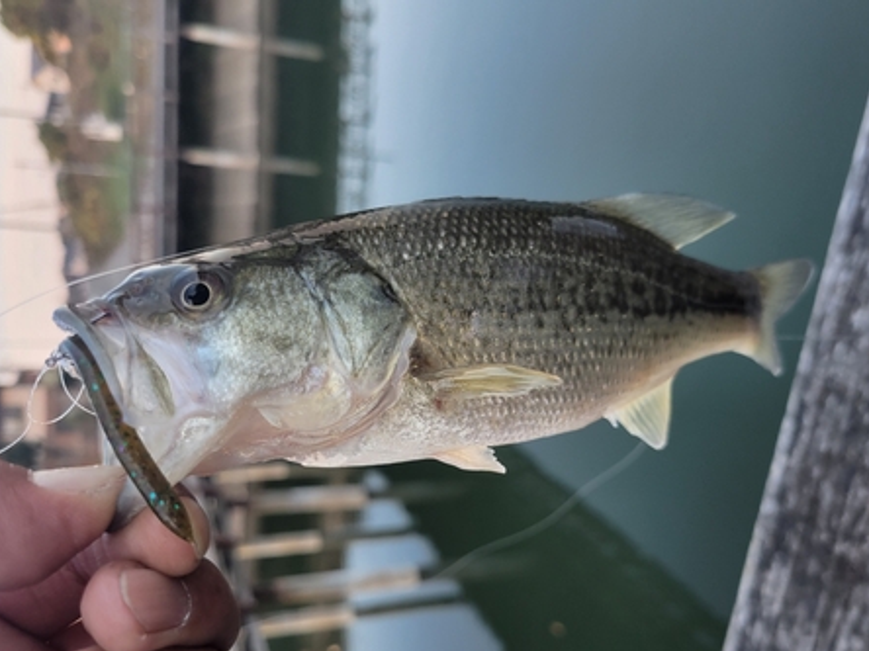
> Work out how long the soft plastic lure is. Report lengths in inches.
2.7
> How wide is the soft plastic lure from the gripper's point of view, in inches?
0.3
